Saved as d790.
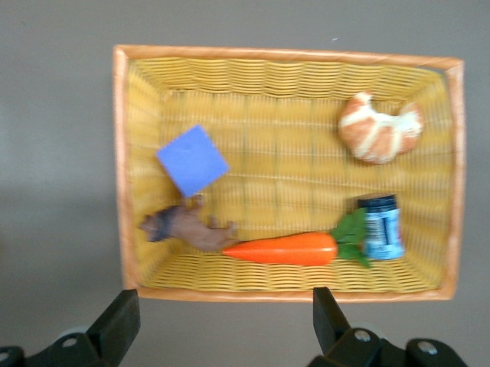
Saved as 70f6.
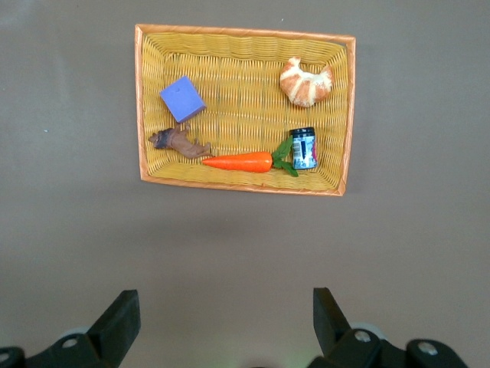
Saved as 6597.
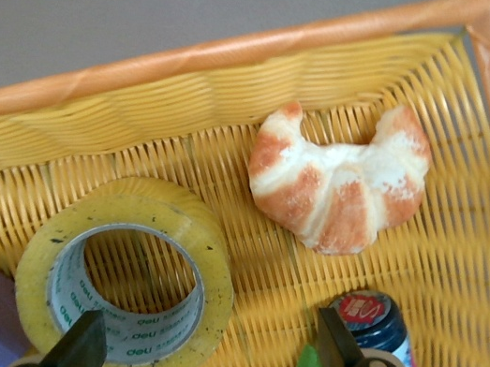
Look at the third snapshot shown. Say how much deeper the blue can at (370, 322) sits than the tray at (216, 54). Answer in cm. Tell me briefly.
Depth difference is 6.3 centimeters.
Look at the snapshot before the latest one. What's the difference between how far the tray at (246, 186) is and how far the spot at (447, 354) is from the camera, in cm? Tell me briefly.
47.6 centimeters more distance.
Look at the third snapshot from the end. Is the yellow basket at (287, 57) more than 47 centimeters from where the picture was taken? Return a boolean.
False
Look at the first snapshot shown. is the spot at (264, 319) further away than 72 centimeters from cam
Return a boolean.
False
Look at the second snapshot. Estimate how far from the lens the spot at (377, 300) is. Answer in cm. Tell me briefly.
It's about 65.5 centimeters away.
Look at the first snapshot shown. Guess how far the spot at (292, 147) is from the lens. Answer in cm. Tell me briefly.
Approximately 39.9 centimeters.
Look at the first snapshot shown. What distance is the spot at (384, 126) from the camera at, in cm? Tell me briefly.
It's 35.5 centimeters away.
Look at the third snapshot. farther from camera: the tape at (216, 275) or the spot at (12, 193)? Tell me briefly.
The spot at (12, 193), it's more distant.
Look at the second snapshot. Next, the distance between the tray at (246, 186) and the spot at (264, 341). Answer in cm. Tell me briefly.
Around 38.0 centimeters, point to point.
